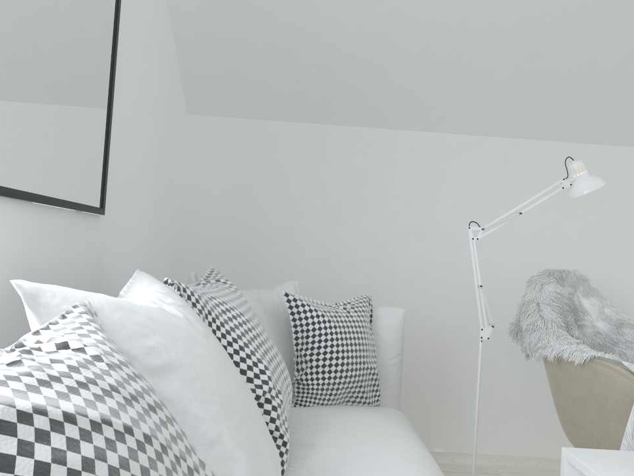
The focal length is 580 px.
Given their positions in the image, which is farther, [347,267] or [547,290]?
[347,267]

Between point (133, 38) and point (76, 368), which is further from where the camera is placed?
point (133, 38)

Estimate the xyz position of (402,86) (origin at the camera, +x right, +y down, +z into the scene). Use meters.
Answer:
(0.40, -0.72, 2.73)

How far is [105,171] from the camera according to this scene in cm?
178

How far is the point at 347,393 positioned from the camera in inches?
79.2

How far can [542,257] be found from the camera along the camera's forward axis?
9.79 feet

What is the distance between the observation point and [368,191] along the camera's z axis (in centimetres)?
297

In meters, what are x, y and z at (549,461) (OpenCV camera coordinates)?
(1.16, 1.12, 2.91)

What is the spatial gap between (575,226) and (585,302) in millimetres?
669

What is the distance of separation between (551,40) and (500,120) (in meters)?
0.49

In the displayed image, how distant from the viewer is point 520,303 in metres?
2.40

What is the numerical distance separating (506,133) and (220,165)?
1.47 metres

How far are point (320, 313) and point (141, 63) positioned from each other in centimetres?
112

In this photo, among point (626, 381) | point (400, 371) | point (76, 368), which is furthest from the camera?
point (400, 371)

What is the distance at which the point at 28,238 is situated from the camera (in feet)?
4.39

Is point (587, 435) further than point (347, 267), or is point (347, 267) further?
point (347, 267)

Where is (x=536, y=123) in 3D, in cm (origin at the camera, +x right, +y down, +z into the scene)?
(110, -57, 290)

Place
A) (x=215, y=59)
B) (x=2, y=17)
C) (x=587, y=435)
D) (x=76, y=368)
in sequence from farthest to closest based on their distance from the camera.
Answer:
(x=215, y=59), (x=587, y=435), (x=2, y=17), (x=76, y=368)

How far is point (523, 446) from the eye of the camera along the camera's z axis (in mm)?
2957

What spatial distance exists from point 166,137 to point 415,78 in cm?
117

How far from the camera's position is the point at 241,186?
2.95m

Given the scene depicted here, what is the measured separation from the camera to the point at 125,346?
850 millimetres

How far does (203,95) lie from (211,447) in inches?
88.0
